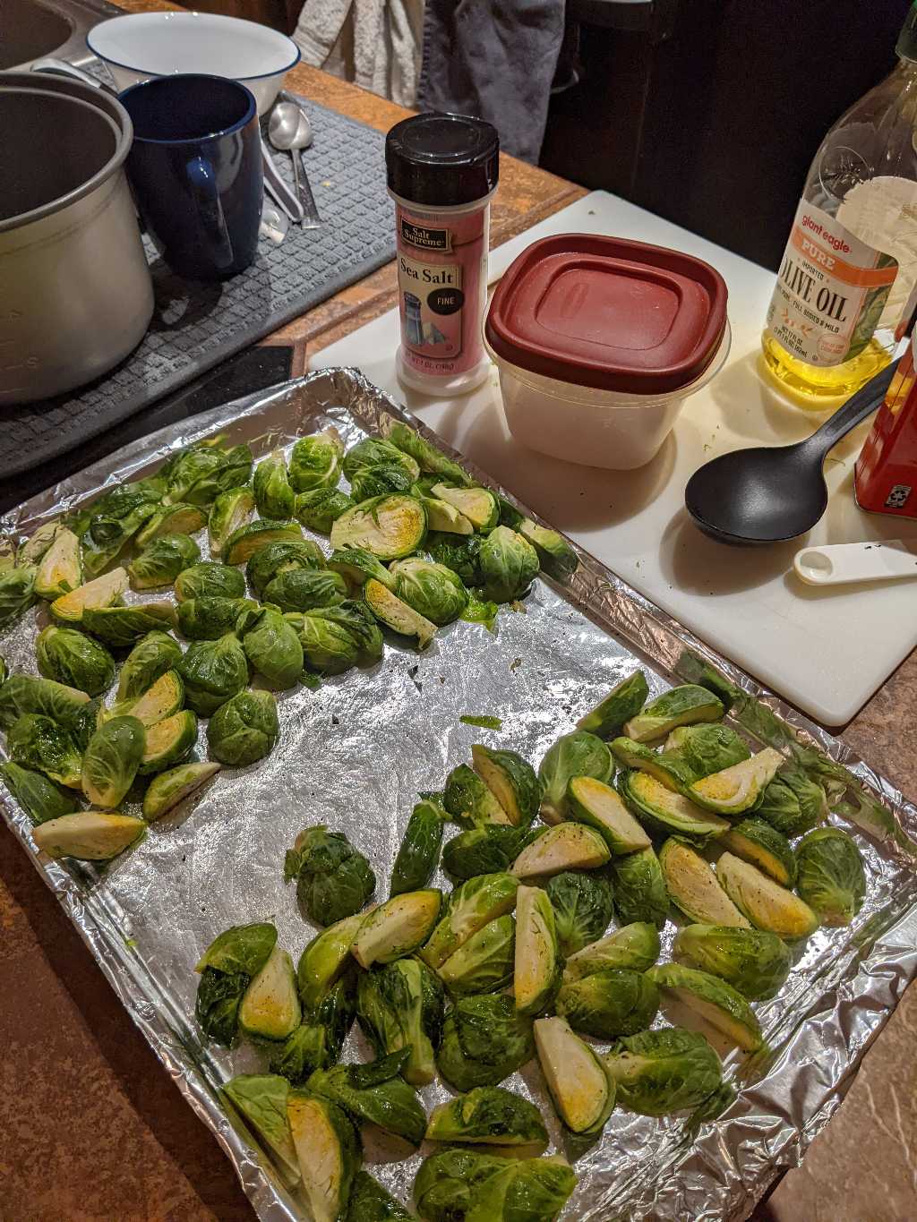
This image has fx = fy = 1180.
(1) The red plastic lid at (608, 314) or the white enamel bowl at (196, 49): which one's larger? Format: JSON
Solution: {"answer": "white enamel bowl"}
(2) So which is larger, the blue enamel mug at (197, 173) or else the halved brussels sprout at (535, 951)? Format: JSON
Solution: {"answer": "blue enamel mug"}
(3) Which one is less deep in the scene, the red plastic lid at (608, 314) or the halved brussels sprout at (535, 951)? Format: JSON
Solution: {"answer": "halved brussels sprout"}
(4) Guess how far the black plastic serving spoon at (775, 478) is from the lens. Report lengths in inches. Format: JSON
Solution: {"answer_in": 23.9}
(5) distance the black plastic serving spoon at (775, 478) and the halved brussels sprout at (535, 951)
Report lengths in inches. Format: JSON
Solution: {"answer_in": 10.9}
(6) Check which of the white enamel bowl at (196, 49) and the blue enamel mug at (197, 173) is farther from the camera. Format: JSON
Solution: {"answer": "white enamel bowl"}
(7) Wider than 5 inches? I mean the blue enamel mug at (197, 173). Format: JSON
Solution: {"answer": false}
